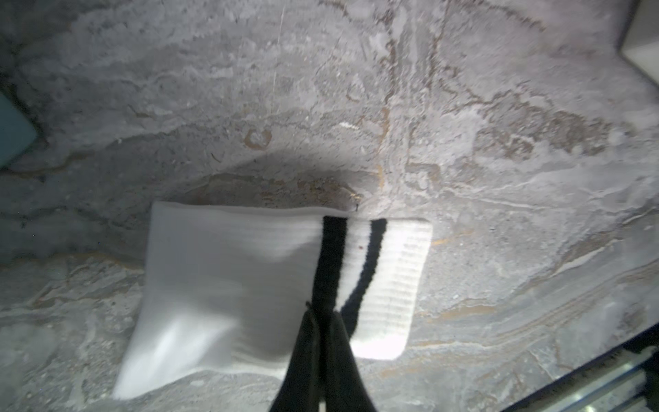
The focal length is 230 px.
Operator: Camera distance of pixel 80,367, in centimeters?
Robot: Close to 12.6cm.
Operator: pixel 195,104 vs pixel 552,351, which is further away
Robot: Pixel 552,351, it's more distant.
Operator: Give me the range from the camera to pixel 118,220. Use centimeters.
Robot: 12.0cm.
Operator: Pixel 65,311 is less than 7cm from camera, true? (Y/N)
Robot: N
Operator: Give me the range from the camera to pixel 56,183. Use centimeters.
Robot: It's roughly 11.3cm from the lens.
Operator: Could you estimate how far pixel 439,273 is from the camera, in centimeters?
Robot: I'd estimate 16.2cm.
